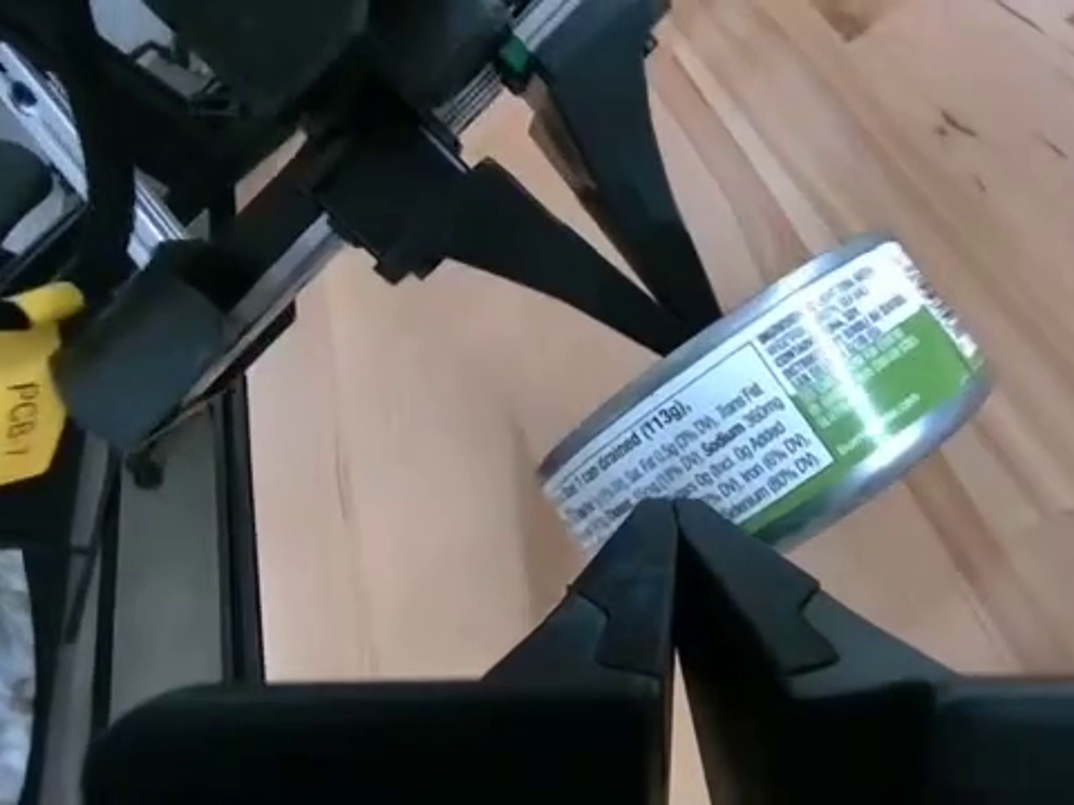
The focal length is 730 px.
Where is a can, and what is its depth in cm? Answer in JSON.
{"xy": [784, 417], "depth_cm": 10.7}
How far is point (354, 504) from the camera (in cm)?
26.1
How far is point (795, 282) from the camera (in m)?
0.110
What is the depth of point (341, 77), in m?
0.124
